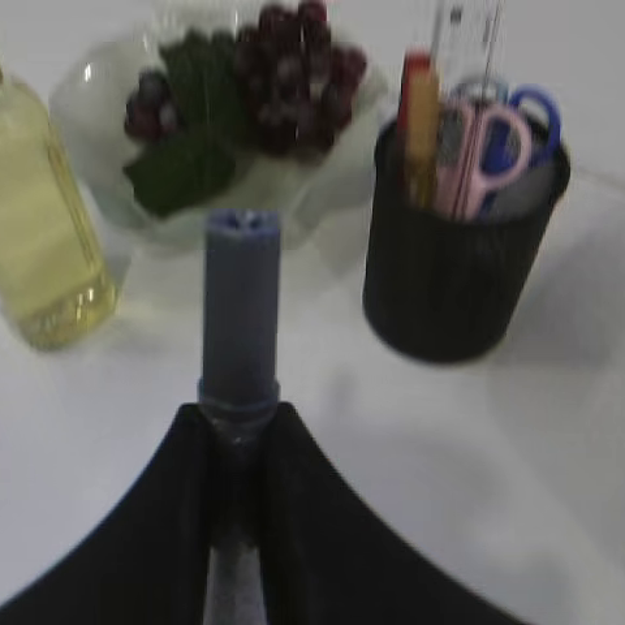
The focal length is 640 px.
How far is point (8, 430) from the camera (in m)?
0.339
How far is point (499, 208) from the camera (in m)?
0.301
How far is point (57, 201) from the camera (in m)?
0.313
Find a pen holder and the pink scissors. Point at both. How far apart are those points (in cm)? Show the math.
Pen holder: pixel (445, 280), depth ≈ 29.1 cm
Pink scissors: pixel (465, 185), depth ≈ 30.0 cm
Gap across the image ≈ 4.6 cm
Depth gap = 30.0 - 29.1 = 0.9 cm
Distance = sqrt(gap across the image^2 + depth gap^2) = sqrt(4.6^2 + 0.9^2) = 4.7 cm
